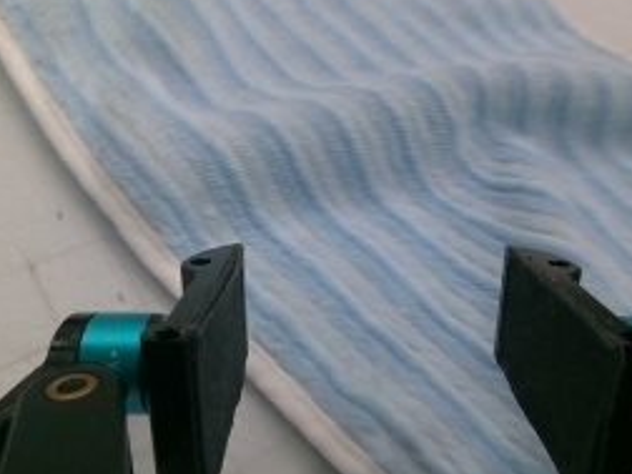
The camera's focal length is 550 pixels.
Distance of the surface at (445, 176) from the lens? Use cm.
19.6cm.
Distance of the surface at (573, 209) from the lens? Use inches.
7.8in.
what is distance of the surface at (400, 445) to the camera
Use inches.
5.2in.
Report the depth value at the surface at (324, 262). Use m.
0.161m.
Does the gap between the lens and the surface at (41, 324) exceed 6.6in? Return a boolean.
False
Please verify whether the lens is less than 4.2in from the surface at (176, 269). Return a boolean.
False
